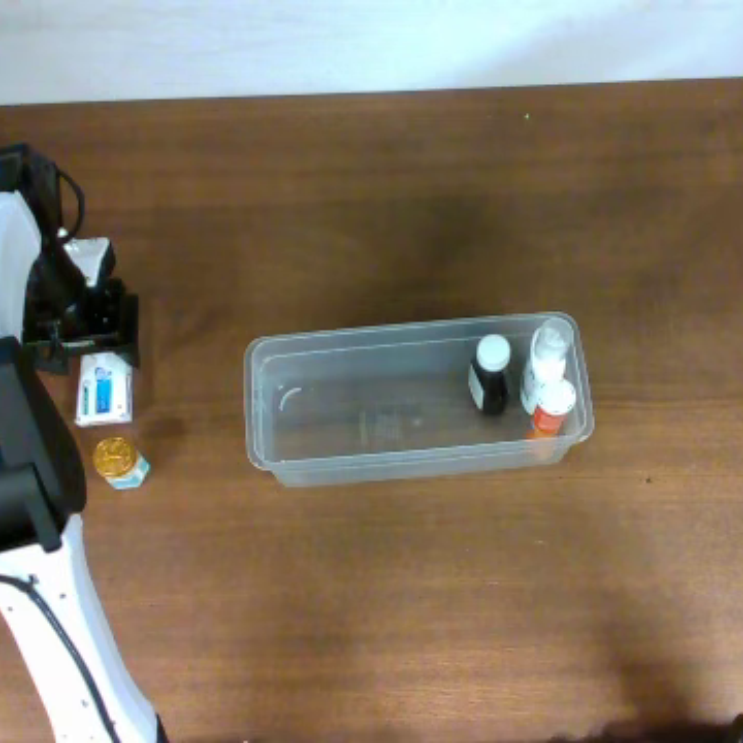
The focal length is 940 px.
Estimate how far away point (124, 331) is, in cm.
86.8
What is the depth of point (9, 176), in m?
0.700
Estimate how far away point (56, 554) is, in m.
0.603
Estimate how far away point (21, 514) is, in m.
0.586
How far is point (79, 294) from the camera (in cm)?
83.0
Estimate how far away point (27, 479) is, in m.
0.579
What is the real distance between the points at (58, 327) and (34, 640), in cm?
31.4
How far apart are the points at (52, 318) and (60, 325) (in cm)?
1.1
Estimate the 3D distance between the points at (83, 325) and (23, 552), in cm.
30.3
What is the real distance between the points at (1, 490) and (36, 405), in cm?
5.8
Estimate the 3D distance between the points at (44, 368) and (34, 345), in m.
0.046
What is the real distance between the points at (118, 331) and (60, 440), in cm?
26.7
